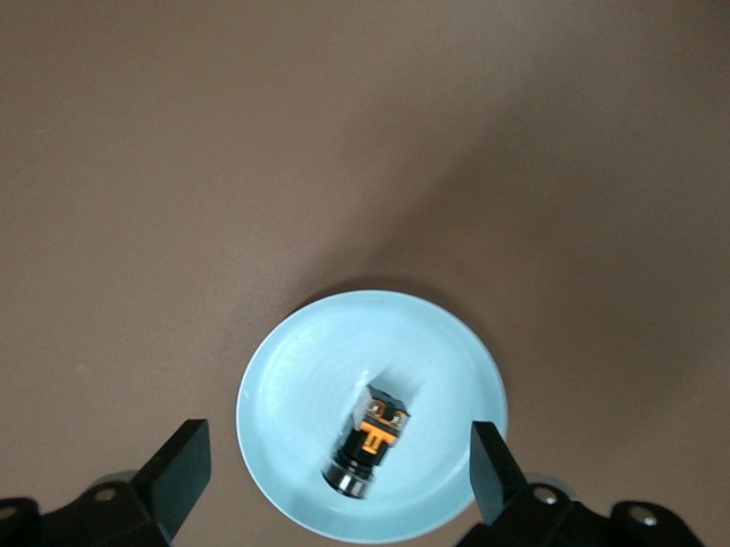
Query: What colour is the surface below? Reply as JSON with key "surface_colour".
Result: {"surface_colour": "brown"}
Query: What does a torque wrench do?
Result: It tightens a bolt or nut to a set torque.
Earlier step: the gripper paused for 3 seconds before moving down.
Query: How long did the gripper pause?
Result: 3 seconds
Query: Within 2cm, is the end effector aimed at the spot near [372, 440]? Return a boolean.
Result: false
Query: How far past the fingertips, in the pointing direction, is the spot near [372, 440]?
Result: around 10.7cm
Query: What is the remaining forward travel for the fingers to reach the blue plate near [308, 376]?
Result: around 14.1cm
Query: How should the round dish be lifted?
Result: Keep it level and grip it gently.
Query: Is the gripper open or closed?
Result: The gripper is open, with its two fingers apart.
